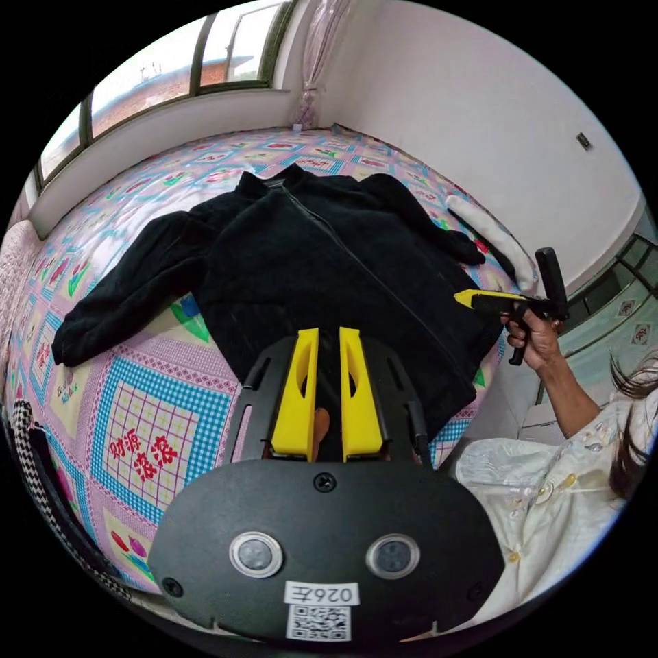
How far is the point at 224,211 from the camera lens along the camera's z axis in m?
0.303

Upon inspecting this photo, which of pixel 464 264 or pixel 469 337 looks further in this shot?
pixel 464 264

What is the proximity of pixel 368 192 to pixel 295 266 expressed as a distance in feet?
1.096

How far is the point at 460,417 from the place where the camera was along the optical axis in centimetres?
26.4

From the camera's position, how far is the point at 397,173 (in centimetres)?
66.1

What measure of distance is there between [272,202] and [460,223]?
66.3 centimetres

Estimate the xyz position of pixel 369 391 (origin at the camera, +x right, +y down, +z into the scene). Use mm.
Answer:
(16, 25, 83)

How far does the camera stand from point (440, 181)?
78.8 cm

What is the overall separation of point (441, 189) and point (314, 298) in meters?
0.991

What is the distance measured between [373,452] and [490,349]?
398 mm

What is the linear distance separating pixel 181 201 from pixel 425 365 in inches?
26.77

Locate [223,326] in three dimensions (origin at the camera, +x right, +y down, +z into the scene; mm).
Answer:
(-148, -11, 238)

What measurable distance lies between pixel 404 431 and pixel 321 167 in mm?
787

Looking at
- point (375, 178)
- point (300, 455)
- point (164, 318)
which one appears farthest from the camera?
point (375, 178)

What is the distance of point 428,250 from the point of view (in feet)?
1.248

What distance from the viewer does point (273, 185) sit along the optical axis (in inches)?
15.58

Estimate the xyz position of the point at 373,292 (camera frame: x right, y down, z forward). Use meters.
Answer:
(0.064, -0.067, 0.298)

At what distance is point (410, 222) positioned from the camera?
0.400 meters

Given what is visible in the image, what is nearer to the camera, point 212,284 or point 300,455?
point 300,455

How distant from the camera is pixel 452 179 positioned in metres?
0.764

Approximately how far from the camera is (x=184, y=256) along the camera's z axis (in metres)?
0.230

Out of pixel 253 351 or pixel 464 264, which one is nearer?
pixel 253 351

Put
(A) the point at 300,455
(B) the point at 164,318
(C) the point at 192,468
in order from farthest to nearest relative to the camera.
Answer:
(B) the point at 164,318 → (C) the point at 192,468 → (A) the point at 300,455
